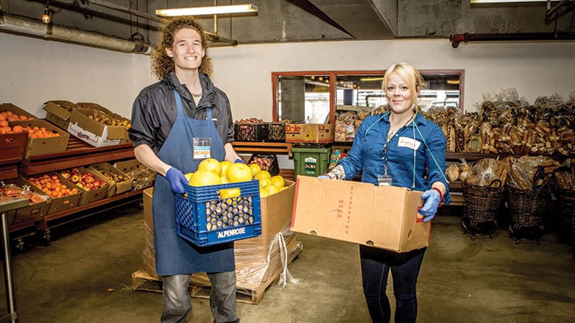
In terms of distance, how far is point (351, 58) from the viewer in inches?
292

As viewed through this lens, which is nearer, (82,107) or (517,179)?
(517,179)

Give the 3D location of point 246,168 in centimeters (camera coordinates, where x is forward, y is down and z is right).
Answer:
(213, 3, -20)

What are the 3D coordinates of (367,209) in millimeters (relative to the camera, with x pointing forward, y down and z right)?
(1844, 202, 336)

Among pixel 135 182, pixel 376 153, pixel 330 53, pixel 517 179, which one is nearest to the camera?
pixel 376 153

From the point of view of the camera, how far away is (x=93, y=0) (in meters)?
4.97

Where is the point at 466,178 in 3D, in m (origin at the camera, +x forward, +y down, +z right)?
(5.30, 0.21, 2.18)

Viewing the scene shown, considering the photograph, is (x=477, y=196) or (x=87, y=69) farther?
(x=87, y=69)

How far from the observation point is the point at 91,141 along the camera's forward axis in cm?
572

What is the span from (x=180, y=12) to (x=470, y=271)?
4391 millimetres

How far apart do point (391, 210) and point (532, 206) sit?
3.88m

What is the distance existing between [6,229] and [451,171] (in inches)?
198

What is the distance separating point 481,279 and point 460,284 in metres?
0.26

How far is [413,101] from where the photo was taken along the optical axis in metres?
2.16

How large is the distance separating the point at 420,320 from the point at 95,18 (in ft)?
22.1

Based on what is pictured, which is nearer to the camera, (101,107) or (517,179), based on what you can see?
(517,179)

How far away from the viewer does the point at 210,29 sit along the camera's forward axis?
8.20 meters

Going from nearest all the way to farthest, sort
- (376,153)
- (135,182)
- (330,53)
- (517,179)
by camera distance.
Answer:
(376,153), (517,179), (135,182), (330,53)

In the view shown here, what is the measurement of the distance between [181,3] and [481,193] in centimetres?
624

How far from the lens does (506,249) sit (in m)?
4.72

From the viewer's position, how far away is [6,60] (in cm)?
584

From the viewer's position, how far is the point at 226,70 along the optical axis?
317 inches

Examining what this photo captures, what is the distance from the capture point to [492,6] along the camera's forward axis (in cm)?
675
